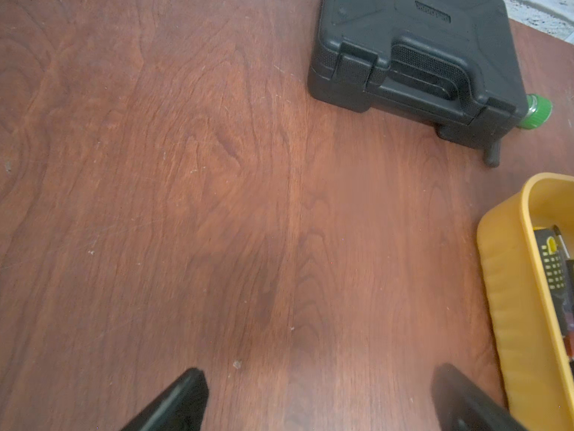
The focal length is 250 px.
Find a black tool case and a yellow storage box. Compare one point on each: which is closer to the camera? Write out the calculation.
Black tool case: pixel (416, 58), depth ~ 25.3 cm
Yellow storage box: pixel (533, 367), depth ~ 19.4 cm
Depths: 19.4 < 25.3
Closer: yellow storage box
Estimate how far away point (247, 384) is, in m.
0.179
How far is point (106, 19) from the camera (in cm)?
24.4
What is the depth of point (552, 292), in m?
0.220
